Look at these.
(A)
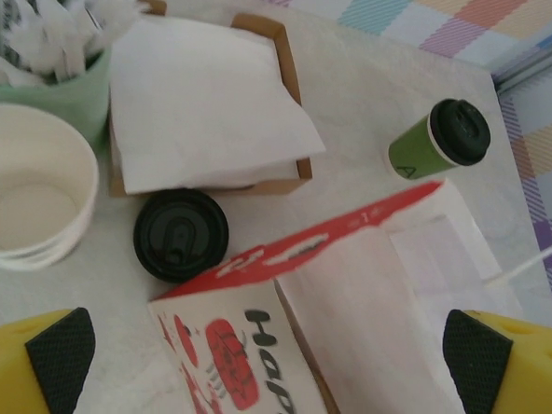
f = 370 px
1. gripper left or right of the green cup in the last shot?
left
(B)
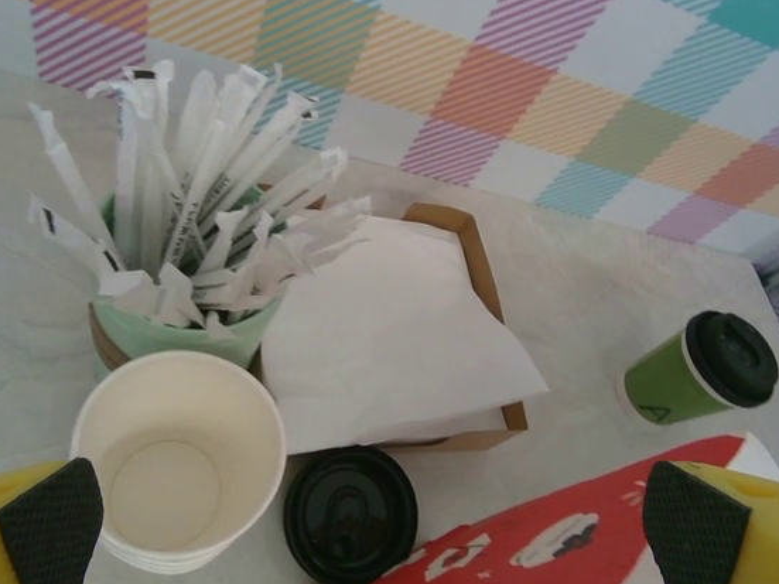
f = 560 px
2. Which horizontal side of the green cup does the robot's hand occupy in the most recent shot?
right
